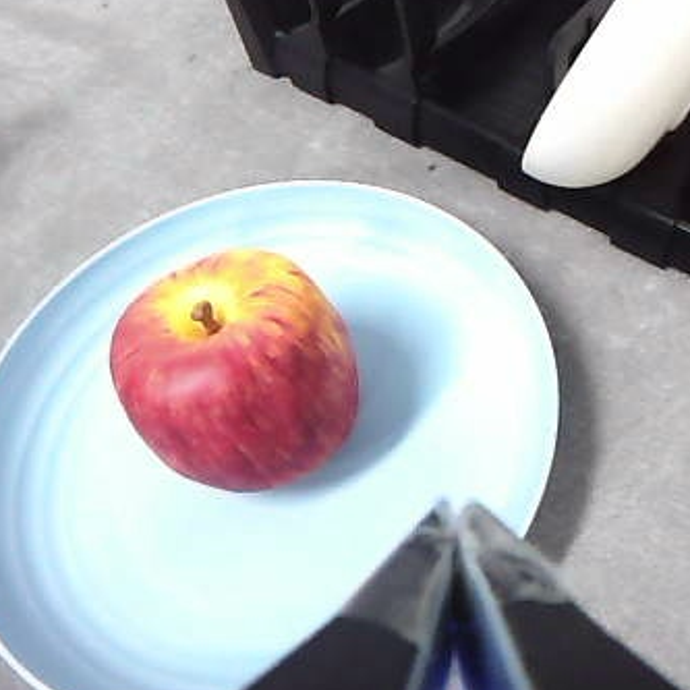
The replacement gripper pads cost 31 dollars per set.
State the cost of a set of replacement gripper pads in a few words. 31 dollars
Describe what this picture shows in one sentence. A red and yellow apple sits on a light blue plate on a grey surface, with gripper jaws in front and a smooth white object in a black rack or crate behind.
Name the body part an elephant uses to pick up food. its trunk
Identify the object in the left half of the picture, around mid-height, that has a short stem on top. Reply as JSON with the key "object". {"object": "apple"}
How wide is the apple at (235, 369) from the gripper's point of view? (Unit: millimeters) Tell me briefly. Roughly 69 mm.
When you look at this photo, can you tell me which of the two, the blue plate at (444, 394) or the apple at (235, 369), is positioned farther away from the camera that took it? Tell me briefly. The blue plate, by depth.
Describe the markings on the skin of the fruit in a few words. red streaks over yellow
